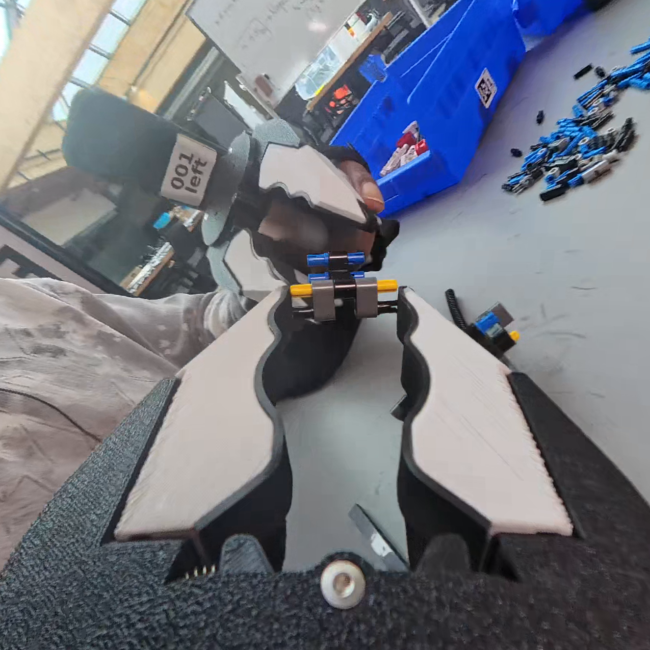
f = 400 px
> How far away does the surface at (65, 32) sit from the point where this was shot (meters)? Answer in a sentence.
The surface at (65, 32) has a depth from the camera of 4.378 m.
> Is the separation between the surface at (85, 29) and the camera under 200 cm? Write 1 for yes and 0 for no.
0
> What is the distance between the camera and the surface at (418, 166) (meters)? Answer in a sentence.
In this image, the depth of the surface at (418, 166) is roughly 0.420 m.
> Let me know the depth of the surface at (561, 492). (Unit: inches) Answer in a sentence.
In this image, the depth of the surface at (561, 492) is roughly 2.6 in.
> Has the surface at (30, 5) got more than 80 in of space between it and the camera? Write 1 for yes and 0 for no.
1
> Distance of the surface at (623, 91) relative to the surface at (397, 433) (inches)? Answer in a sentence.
Between the surface at (397, 433) and the surface at (623, 91), the distance is 12.8 in.
